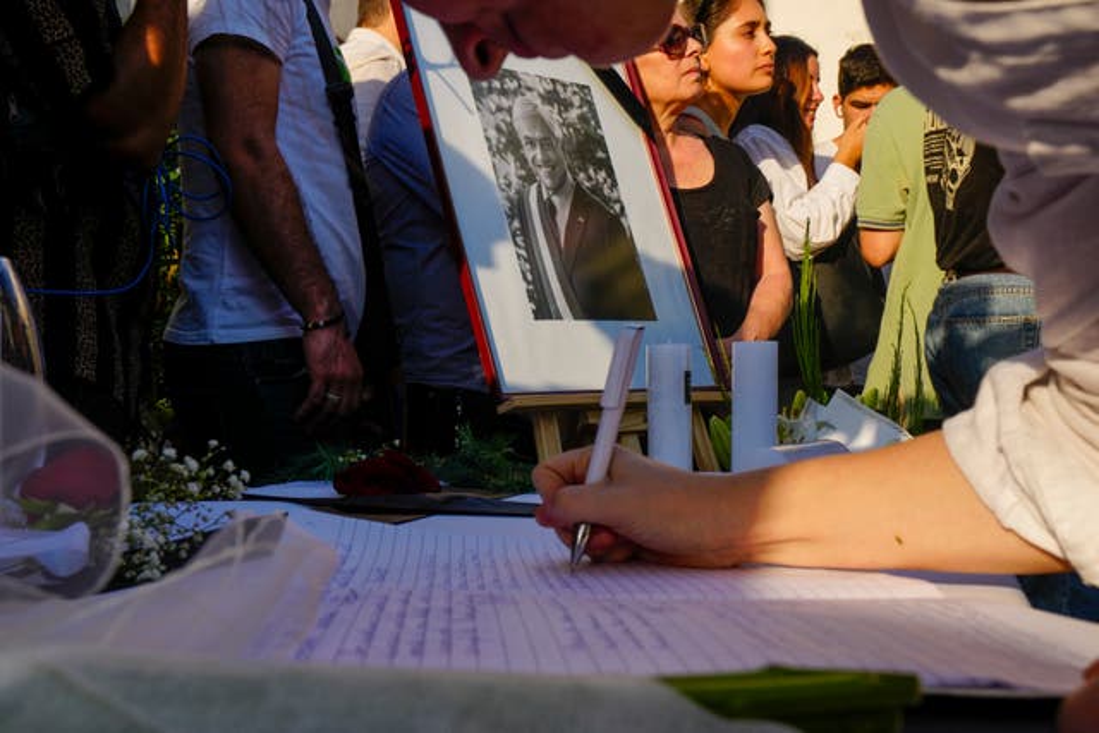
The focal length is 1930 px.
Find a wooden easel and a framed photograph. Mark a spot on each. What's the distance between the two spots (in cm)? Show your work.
Wooden easel: pixel (584, 419), depth ≈ 278.3 cm
Framed photograph: pixel (555, 218), depth ≈ 291.2 cm
Gap in the image plane ≈ 30.3 cm
Depth gap = 291.2 − 278.3 = 12.9 cm
Straight-line distance = √(gap in the image plane² + depth gap²) = √(30.3² + 12.9²) = 32.9 cm
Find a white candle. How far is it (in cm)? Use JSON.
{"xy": [754, 405], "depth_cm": 209.1}
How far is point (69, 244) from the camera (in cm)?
230.5
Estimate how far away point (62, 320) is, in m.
2.285
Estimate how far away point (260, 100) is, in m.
2.741
